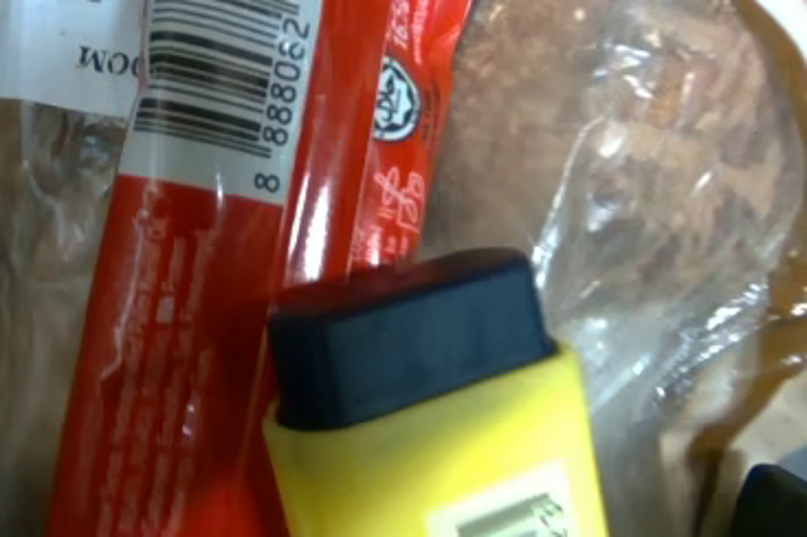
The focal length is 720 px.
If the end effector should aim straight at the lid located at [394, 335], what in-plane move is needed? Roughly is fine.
1 cm to the right, 5 cm up.

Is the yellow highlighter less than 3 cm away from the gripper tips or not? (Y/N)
N.

